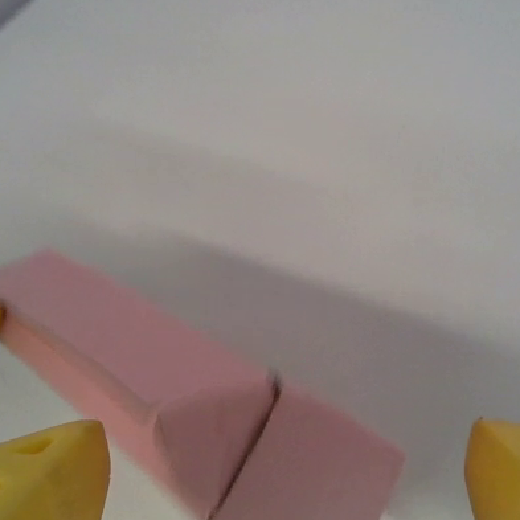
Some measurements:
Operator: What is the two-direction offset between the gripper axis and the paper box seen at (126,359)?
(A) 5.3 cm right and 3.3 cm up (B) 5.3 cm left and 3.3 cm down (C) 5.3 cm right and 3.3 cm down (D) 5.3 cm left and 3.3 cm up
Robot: (B)
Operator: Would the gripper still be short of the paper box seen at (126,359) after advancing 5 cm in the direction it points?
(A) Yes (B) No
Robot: (A)
